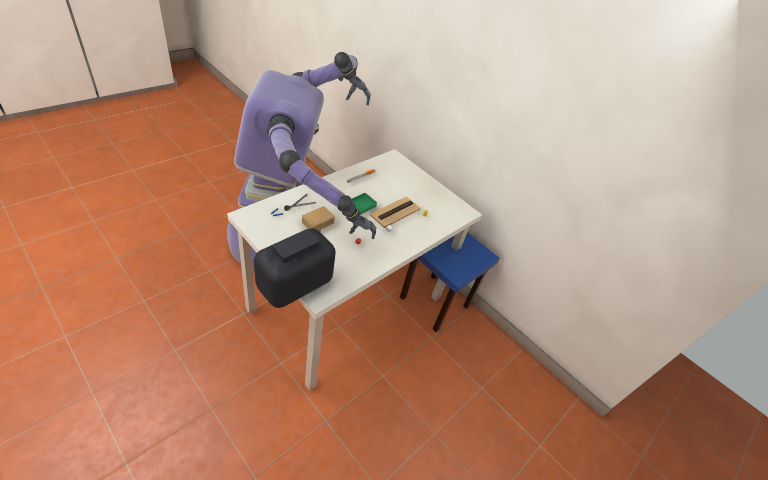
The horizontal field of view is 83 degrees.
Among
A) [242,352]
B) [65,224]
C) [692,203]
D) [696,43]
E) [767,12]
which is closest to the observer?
[767,12]

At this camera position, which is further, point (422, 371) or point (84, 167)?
point (84, 167)

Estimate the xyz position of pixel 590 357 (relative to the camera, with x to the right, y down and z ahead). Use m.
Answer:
(1.130, 0.643, 2.373)

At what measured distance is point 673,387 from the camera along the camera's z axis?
267.1cm

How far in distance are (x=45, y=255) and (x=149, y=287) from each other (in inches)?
26.61

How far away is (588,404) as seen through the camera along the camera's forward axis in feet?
8.174

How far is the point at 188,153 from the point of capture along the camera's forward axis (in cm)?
350.6

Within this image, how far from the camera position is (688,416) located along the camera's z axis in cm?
254.5

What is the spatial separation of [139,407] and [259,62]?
9.354 feet

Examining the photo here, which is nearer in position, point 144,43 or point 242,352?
point 242,352

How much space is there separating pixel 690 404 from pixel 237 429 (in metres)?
2.600

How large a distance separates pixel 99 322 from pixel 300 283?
4.749ft

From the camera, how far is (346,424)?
2195mm

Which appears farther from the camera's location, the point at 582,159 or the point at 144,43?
the point at 144,43

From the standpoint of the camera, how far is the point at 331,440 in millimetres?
2130

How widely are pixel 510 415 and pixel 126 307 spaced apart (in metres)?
2.227

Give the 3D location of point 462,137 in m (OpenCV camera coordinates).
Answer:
(0.439, -0.573, 2.423)

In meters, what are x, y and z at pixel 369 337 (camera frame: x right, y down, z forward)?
(-0.086, 0.578, 2.573)

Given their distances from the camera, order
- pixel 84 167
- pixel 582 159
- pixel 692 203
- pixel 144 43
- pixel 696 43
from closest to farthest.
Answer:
1. pixel 696 43
2. pixel 692 203
3. pixel 582 159
4. pixel 84 167
5. pixel 144 43

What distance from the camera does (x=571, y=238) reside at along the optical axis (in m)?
2.168

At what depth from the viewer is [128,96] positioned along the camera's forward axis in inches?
155.10

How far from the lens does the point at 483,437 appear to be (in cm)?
226.2

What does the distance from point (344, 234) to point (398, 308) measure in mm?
877
